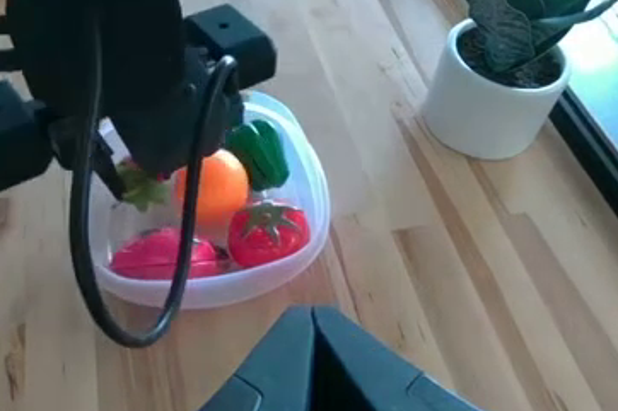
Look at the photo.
Prompt: Is the gripper pointing at the orange-yellow fruit tightly enough, meaning within 2 cm?
Response: nope

Prompt: tool tip to the small red tomato seen at (x=270, y=225), distance please
Answer in cm.
Response: 26.7

